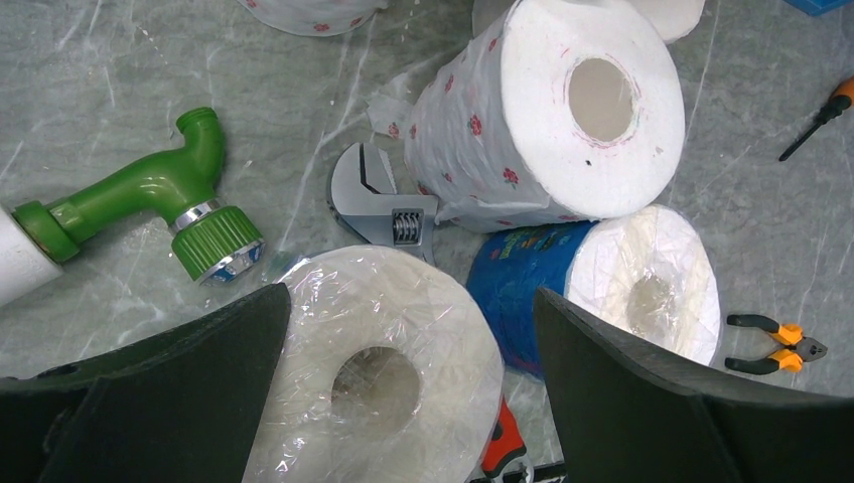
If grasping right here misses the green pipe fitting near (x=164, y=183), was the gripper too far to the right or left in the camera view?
Right
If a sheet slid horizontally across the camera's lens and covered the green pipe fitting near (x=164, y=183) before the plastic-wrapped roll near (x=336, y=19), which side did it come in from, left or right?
Left
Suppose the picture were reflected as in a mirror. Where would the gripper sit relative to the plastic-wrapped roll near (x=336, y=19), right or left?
Left
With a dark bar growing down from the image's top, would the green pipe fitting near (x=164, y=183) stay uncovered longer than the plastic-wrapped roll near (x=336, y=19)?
Yes
